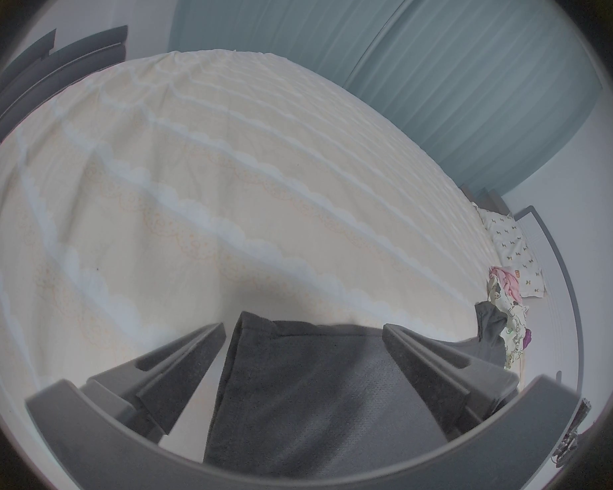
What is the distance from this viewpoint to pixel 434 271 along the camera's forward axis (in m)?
0.22

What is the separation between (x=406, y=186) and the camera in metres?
0.31

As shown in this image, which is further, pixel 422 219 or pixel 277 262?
pixel 422 219

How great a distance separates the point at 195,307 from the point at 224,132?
173mm

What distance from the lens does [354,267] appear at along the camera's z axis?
14.8 centimetres

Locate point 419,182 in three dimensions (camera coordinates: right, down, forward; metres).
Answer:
(0.290, -0.161, 0.383)

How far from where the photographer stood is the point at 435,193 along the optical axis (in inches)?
16.74

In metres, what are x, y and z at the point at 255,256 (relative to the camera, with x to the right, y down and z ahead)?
(-0.034, 0.008, 0.112)

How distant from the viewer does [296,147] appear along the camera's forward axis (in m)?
0.19

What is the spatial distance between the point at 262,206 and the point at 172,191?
0.07 metres

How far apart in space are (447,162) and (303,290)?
1.63 metres

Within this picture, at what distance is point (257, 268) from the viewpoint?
10.9cm

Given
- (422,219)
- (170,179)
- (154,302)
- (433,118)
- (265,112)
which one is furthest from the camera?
(433,118)

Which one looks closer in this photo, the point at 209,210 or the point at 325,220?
the point at 209,210

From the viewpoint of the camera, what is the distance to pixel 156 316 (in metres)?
0.07

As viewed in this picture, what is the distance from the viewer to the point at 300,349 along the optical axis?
95 mm

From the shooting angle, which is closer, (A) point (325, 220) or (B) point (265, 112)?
(A) point (325, 220)

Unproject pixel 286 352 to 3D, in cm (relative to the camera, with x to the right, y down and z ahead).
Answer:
(-1.1, 6.3, 9.0)

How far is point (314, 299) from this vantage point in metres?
0.12

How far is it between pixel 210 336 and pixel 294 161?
0.18m

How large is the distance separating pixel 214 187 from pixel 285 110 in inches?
8.63

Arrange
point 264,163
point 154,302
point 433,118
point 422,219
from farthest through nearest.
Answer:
point 433,118, point 422,219, point 264,163, point 154,302

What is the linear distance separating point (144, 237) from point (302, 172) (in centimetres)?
15.2
